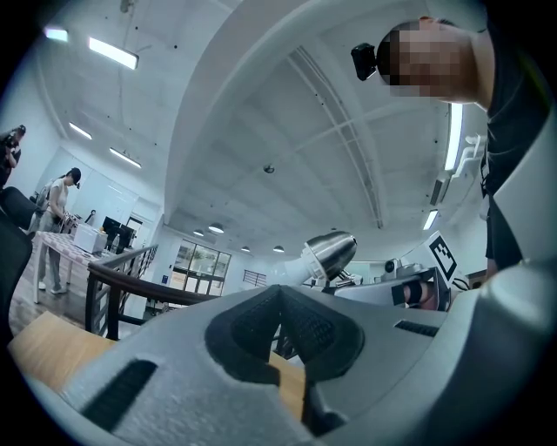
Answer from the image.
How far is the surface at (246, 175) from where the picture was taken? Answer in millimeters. around 3617 mm
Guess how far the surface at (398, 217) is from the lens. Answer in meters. around 3.763 m
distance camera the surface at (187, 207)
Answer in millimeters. around 6260 mm
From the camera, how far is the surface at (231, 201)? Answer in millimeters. around 5122 mm
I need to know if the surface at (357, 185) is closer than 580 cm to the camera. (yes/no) yes
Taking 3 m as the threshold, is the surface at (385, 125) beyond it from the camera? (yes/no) no
